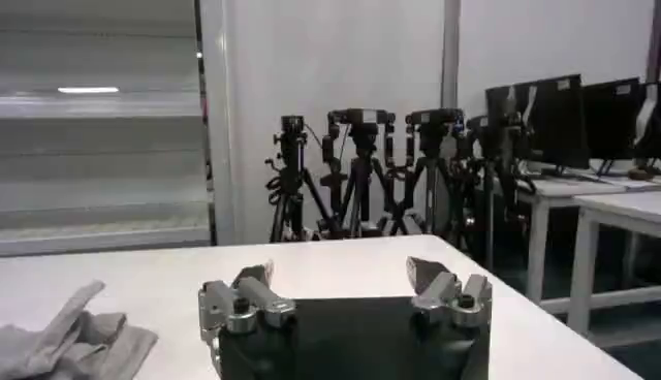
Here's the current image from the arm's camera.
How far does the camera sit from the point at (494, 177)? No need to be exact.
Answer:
About 1.3 m.
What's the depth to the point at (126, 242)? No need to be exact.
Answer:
About 1.0 m.
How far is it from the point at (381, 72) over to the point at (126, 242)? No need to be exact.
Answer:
About 1.3 m.
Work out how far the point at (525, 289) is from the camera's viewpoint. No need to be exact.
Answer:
About 1.5 m.
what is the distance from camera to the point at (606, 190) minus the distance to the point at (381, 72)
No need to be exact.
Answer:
About -0.4 m.
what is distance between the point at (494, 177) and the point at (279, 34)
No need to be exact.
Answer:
About 1.1 m.
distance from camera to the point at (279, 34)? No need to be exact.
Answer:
About 1.5 m.
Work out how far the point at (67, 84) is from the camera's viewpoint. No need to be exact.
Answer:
About 1.3 m.
